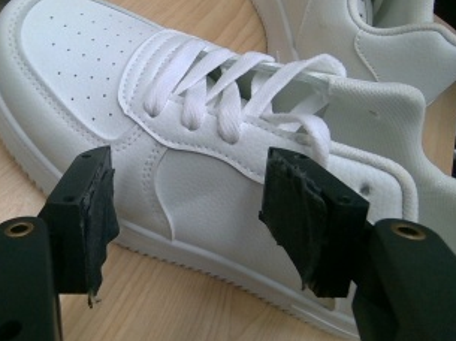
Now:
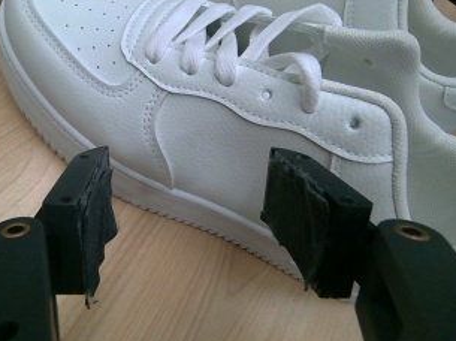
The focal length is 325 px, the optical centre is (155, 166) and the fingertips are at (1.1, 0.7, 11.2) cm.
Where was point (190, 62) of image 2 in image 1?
[192, 117]
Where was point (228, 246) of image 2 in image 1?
[227, 288]
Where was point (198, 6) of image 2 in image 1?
[197, 52]
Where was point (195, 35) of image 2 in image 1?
[195, 84]
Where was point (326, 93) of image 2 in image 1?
[335, 157]
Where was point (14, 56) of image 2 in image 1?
[2, 102]
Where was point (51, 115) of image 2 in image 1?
[44, 165]
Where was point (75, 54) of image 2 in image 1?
[68, 105]
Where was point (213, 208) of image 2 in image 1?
[214, 258]
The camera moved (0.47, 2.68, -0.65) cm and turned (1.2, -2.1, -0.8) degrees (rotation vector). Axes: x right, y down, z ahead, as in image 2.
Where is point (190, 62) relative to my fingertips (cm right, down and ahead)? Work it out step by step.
Same point in image 1: (192, 117)
Lens distortion: small
Corrected for the turn = (192, 117) rotated by (-1.2, 2.1, 0.8) degrees = (205, 124)
Parallax in y = 124 - 62 = 62 px
Pixels from centre = 124 - 166 = -42 px
Depth = (focal length * move down - pixels from centre * move ahead) / parallax = (325 * 2.68 - (-42) * (-0.65)) / 62 = (871 - 27.3) / 62 = 843.7 / 62 = 13.6 cm
Right of the camera = (x - centre x) * depth / focal length = (190 - 155) * 13.6 / 325 = 1.5 cm
Down from the camera = (y - centre y) * depth / focal length = (62 - 166) * 13.6 / 325 = -4.4 cm
Offset = (right, down, depth) - fingertips = (1.5, -4.4, 13.6) - (1.1, 0.7, 11.2) = (0.4, -5.1, 2.4) cm
Would closing now pinch that exact spot? no
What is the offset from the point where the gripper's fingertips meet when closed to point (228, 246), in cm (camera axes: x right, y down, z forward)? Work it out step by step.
Same point in image 1: (227, 288)
Lens distortion: small
Corrected for the turn = (227, 288) rotated by (-1.2, 2.1, 0.8) degrees = (238, 298)
Parallax in y = 298 - 246 = 52 px
Pixels from centre = 298 - 166 = 132 px
Depth = (focal length * move down - pixels from centre * move ahead) / parallax = (325 * 2.68 - 132 * (-0.65)) / 52 = (871 - (-85.8)) / 52 = 956.8 / 52 = 18.4 cm
Right of the camera = (x - centre x) * depth / focal length = (228 - 155) * 18.4 / 325 = 4.1 cm
Down from the camera = (y - centre y) * depth / focal length = (246 - 166) * 18.4 / 325 = 4.5 cm
Offset = (right, down, depth) - fingertips = (4.1, 4.5, 18.4) - (1.1, 0.7, 11.2) = (3.0, 3.8, 7.2) cm
Would closing now pinch that exact spot? no
